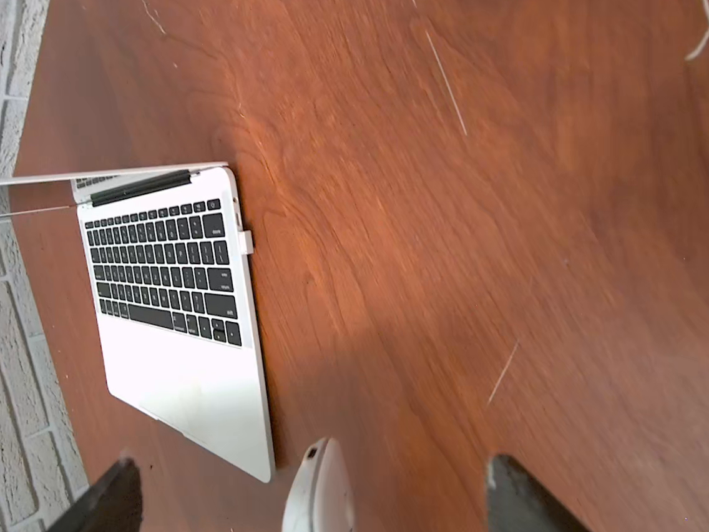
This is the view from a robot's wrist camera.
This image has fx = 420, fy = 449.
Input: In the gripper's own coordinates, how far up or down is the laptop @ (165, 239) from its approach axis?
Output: 2.8 in down
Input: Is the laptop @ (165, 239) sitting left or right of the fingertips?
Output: left
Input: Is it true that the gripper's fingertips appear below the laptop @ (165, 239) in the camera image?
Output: yes
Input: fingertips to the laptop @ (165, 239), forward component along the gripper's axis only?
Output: 10.5 in
